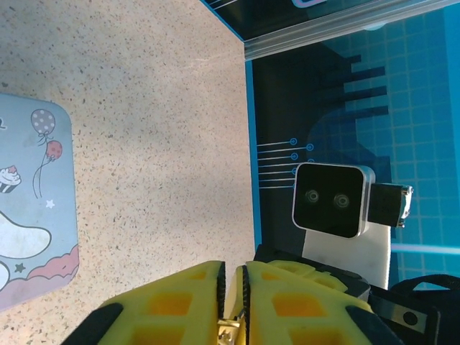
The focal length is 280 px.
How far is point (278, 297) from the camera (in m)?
0.067
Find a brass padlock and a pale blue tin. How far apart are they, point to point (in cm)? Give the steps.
Brass padlock: pixel (230, 331), depth: about 9.2 cm
Pale blue tin: pixel (29, 216), depth: about 17.6 cm
Difference across the image: about 13.0 cm
Depth difference = 17.6 - 9.2 = 8.4 cm
Distance = sqrt(difference across the image^2 + depth difference^2) = sqrt(13.0^2 + 8.4^2) = 15.5 cm
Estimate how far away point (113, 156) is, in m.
0.327
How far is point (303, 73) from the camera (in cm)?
68.6
